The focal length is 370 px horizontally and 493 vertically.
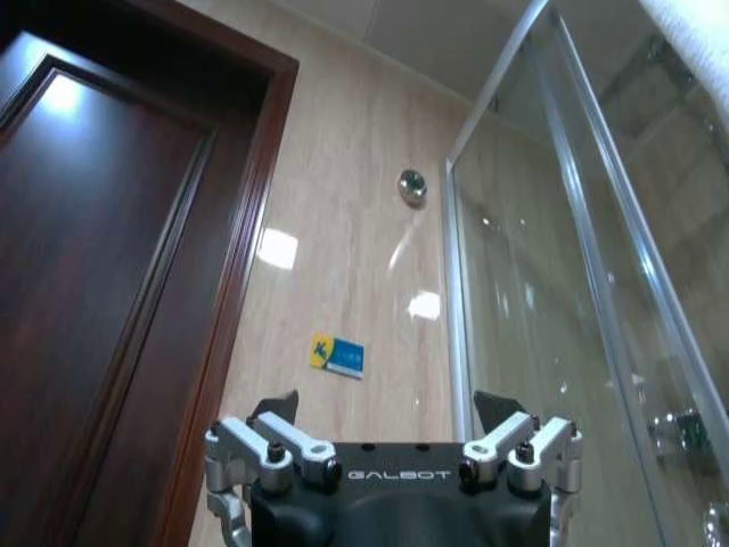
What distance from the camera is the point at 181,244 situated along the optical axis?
884 mm

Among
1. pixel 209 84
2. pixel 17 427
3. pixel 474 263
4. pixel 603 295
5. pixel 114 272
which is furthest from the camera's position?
pixel 209 84

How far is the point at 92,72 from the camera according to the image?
0.989 meters

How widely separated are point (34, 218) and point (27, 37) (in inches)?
17.65

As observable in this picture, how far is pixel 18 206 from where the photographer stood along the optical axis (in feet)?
2.577

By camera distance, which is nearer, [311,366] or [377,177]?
[311,366]

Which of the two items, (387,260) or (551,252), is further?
(387,260)

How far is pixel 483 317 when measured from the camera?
875 mm

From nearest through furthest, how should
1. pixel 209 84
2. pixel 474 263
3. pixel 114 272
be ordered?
pixel 114 272 < pixel 474 263 < pixel 209 84

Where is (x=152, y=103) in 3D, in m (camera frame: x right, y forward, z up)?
(-0.604, 1.020, 0.374)

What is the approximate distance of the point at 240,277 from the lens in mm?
777

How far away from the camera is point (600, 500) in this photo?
1.631 feet

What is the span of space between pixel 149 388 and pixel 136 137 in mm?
529

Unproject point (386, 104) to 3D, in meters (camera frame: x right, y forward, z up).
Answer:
(0.061, 1.241, 0.448)

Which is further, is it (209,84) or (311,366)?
(209,84)

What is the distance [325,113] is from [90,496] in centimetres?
88.5

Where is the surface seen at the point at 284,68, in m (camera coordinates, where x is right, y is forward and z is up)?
(-0.253, 1.101, 0.478)

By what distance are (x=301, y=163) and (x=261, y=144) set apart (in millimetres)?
108

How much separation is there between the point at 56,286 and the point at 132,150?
326 millimetres

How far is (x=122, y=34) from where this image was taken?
1.012 meters

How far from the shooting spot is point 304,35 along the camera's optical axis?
1229mm

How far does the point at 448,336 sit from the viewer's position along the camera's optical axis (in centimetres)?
92.5

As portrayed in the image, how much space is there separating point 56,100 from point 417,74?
108.7cm
